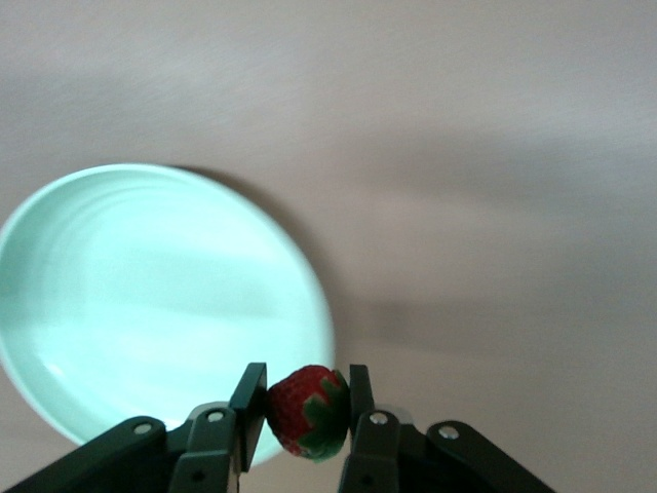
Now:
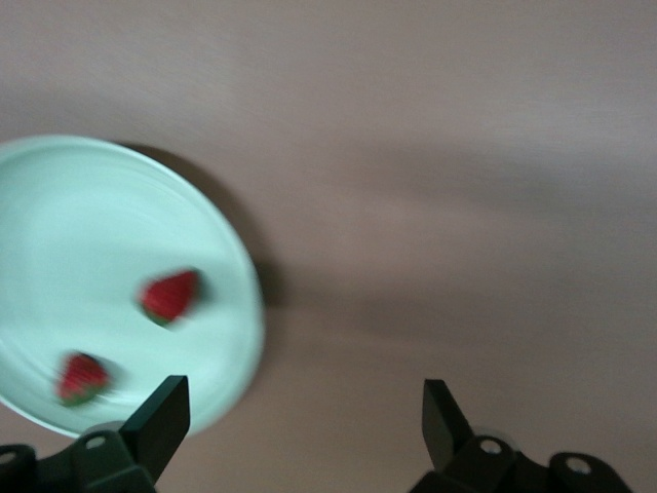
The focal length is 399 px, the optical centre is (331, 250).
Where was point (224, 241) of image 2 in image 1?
[286, 273]
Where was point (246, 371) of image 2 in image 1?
hidden
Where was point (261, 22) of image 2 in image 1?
[334, 39]
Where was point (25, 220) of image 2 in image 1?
[78, 243]
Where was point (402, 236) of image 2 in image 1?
[475, 270]
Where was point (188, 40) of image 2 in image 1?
[254, 59]
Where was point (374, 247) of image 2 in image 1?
[443, 280]
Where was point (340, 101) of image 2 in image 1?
[415, 125]
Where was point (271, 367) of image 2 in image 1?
hidden
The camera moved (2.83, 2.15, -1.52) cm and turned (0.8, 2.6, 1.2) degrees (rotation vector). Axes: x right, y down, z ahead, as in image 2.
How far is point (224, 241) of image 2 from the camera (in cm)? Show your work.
Match in image 1: (286, 273)
Lens distortion: small
Corrected for the turn = (286, 273) rotated by (-0.8, -2.6, -1.2) degrees = (268, 280)
Disparity in x = 268 - 224 = 44 px
Pixels from centre = 268 - 331 = -63 px
Depth = (focal length * move right - pixels from centre * move ahead) / disparity = (399 * 2.83 - (-63) * (-1.52)) / 44 = (1129.17 - 95.76) / 44 = 1033.41 / 44 = 23.5 cm
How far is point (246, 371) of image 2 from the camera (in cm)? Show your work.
Match in image 1: hidden, so can't triangulate
Depth by eye ~ 24.7 cm
